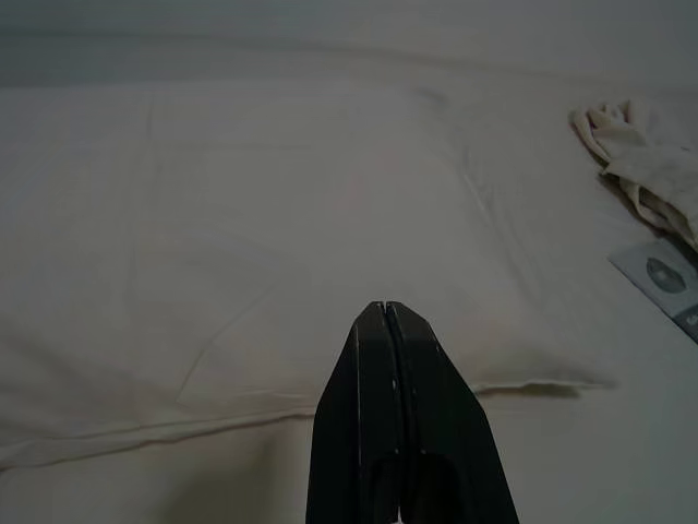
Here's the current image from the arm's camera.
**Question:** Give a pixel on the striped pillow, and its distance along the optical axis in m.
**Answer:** I can't spot any striped pillow.

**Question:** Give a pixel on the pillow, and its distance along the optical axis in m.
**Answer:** <272, 218>, 0.331 m

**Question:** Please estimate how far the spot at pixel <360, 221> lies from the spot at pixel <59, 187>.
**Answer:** 0.226 m.

